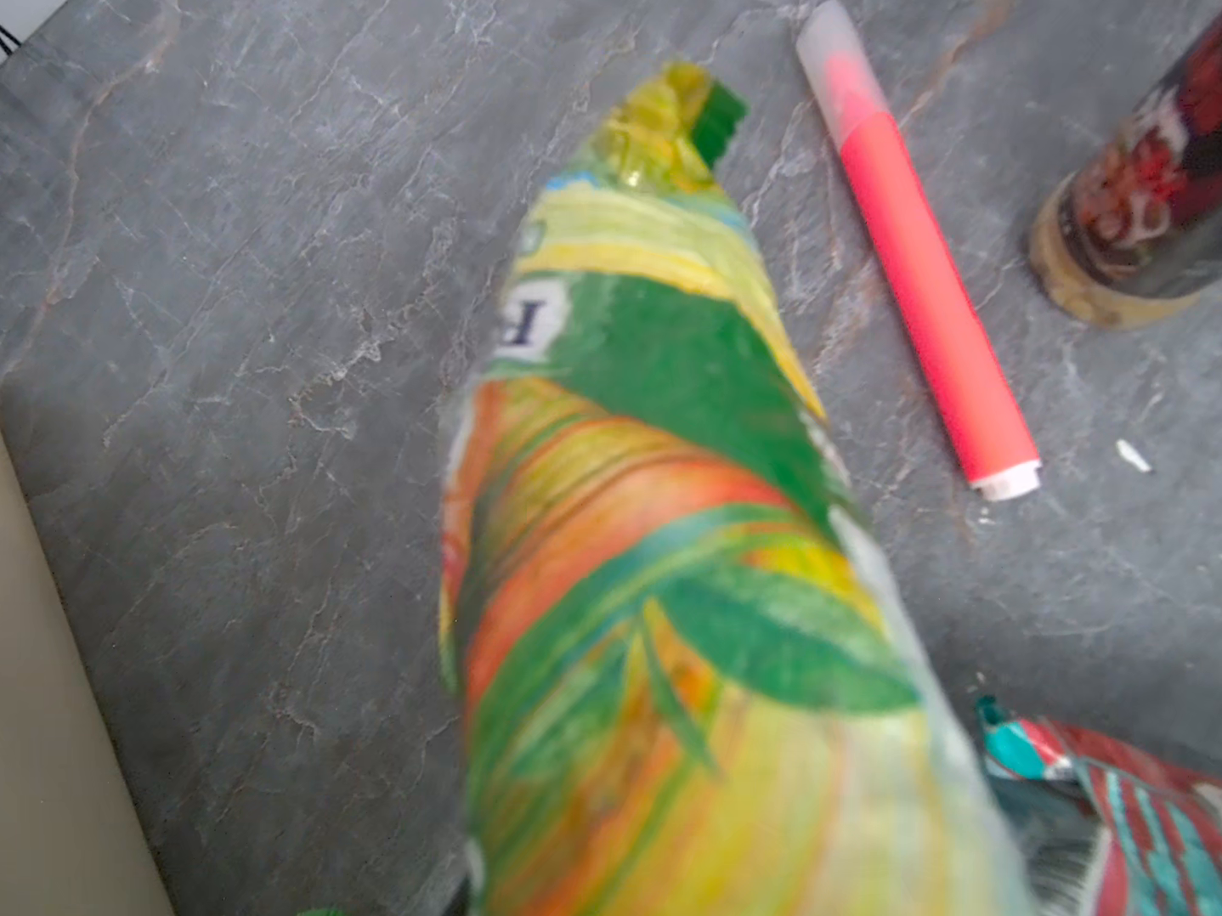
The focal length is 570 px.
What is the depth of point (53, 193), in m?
0.231
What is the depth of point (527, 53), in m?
0.193
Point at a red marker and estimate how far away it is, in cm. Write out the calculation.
Position in the image: (921, 278)
Edges: (810, 15), (1015, 497)
Apparent size = √((1015 - 810)² + (497 - 15)²) = 524 px
Real size ≈ 13.4 cm
Distance = focal length · real size / apparent size = 570 · 13.4 / 524 = 14.6 cm
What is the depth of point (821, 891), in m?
0.049
